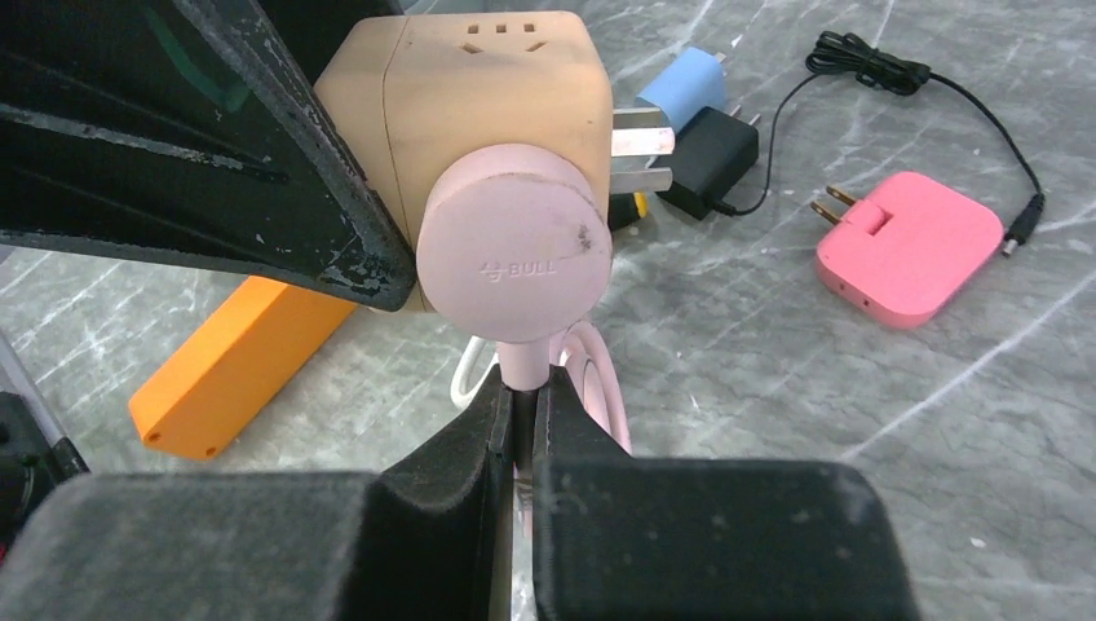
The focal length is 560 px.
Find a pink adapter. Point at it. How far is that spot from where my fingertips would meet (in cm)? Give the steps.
Where the fingertips would meet: pixel (536, 378), depth ≈ 14.9 cm
Pink adapter: pixel (910, 247), depth ≈ 24.5 cm
Forward = object depth - fingertip depth = 24.5 - 14.9 = 9.6 cm
Right of the fingertips ≈ 16.1 cm
Down from the fingertips ≈ -4.5 cm
Distance = √(forward² + right² + down²) = √(9.6² + 16.1² + (-4.5)²) = 19.3 cm
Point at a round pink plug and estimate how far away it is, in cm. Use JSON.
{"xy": [515, 259], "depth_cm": 10.0}
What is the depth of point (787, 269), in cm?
27.6
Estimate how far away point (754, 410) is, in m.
0.252
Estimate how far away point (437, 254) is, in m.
0.098
